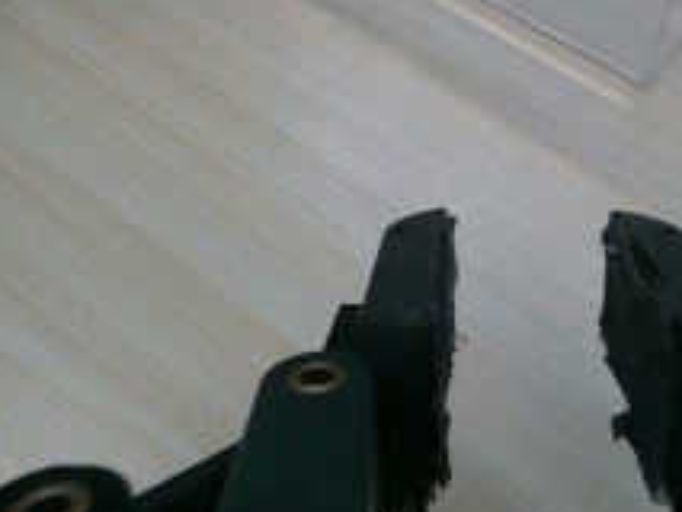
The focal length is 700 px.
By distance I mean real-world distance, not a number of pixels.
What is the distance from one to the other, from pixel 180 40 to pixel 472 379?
0.13 m

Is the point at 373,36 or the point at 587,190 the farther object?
the point at 373,36

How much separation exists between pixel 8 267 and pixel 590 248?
138 mm

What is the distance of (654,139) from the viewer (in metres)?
0.17

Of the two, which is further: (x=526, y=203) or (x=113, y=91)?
(x=113, y=91)

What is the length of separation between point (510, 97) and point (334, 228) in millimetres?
61

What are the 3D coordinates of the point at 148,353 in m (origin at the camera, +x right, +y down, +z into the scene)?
(-0.041, 0.021, 0.165)

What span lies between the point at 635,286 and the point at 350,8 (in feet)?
0.49

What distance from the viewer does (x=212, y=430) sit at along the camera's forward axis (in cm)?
15.5

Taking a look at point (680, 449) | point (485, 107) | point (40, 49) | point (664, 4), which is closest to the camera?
point (680, 449)

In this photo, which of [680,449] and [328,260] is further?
[328,260]

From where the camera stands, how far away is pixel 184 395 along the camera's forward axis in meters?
0.16

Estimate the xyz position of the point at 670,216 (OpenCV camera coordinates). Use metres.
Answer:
(0.081, -0.010, 0.161)

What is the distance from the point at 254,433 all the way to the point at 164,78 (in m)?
0.16

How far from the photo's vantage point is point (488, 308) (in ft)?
0.52

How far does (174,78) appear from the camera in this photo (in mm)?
201

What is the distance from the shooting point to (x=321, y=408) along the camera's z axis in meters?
0.07

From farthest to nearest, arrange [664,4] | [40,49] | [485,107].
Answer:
1. [40,49]
2. [485,107]
3. [664,4]

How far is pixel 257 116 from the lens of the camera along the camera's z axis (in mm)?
191

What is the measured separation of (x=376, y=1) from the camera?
0.676ft

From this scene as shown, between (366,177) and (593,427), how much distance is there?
0.08 meters

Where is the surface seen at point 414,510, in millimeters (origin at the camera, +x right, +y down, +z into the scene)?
(9, 29, 81)

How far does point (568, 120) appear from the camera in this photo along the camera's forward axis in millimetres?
178
